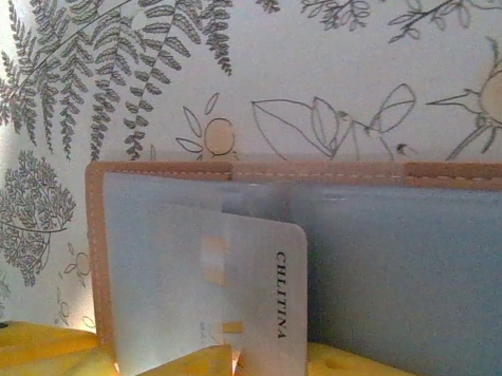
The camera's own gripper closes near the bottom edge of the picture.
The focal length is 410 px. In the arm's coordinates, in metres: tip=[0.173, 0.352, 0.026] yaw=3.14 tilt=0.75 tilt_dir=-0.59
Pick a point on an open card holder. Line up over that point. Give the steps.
Open card holder: pixel (448, 275)
Where the gripper would land: (269, 364)
Error right in the picture ≈ 0.037 m
Error up in the picture ≈ 0.024 m
Picture right, in the arm's axes = (cos(yaw), sin(yaw)) = (cos(3.14), sin(3.14)) = (-1.000, 0.002)
Picture up, in the arm's axes = (-sin(yaw), cos(yaw)) = (-0.002, -1.000)
Move = error right × picture right + error up × picture up = 0.037 × (-1.000, 0.002) + 0.024 × (-0.002, -1.000) = (-0.037, -0.024) m
Target = tip + move = (0.173, 0.352) + (-0.037, -0.024) = (0.136, 0.328) m
Length of the move = √((-0.037)² + (-0.024)²) = 0.044 m
Lined up to begin with (within 0.02 m)? 0.044 ≥ 0.02, so no
